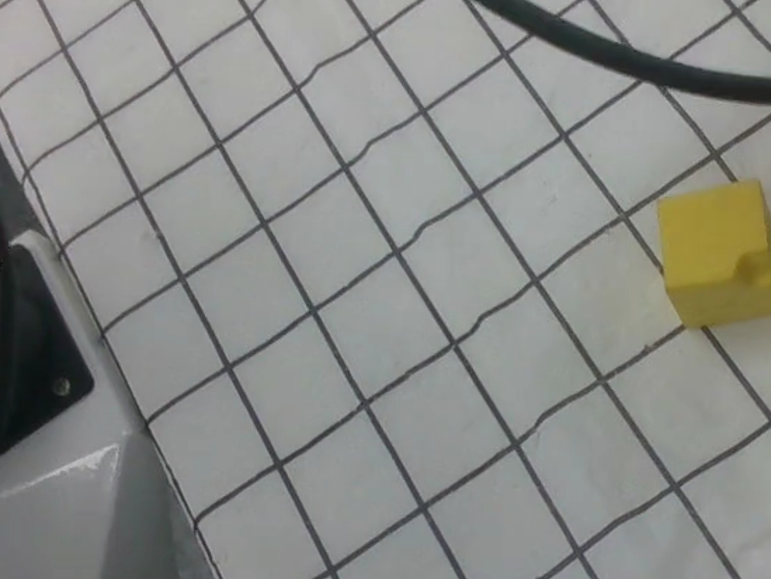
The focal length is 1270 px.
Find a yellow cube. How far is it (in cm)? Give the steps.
Location: (722, 256)
Endpoints: (705, 190), (733, 321)
Size in pixels = sqrt((733 - 705)^2 + (321 - 190)^2) = 134 px
True size ≈ 4.5 cm
Depth = focal length * true size / size in pixels = 1270 * 4.5 / 134 = 42.6 cm
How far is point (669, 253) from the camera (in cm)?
42.1
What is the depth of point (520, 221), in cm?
48.1
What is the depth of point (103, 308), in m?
0.525
